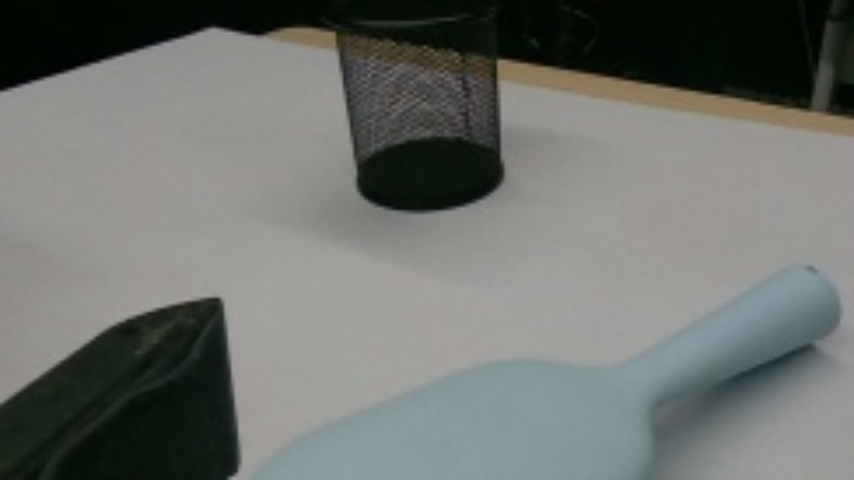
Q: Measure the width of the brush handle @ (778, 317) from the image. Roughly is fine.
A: I'd say 0.02m.
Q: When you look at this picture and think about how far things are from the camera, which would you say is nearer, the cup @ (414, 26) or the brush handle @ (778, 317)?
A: Should be the brush handle.
